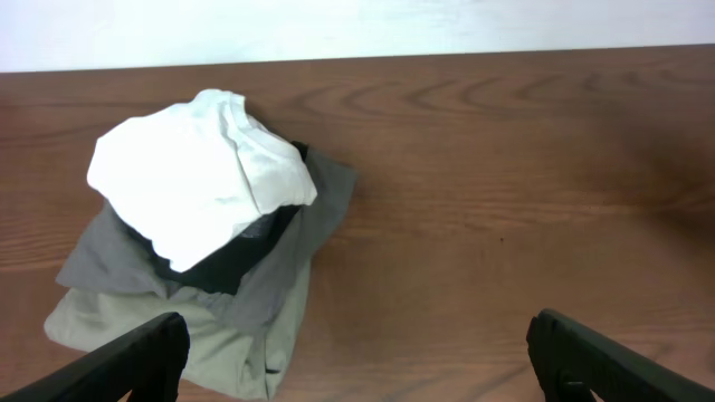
wrist-cam end effector alignment to the olive garment at pixel <229, 335>:
15 centimeters to the left / 24 centimeters down.
sideways offset of the T-shirt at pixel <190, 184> from fingertips:
18 centimeters to the left.
remaining end effector advance to the black garment at pixel <223, 266>:
24 centimeters.
the black garment at pixel <223, 266> horizontal side vs hand:
Left.
the olive garment at pixel <229, 335> forward separation from the jaw tips along the approach axis:
22 centimeters.
depth reading for the T-shirt:
37 centimeters.
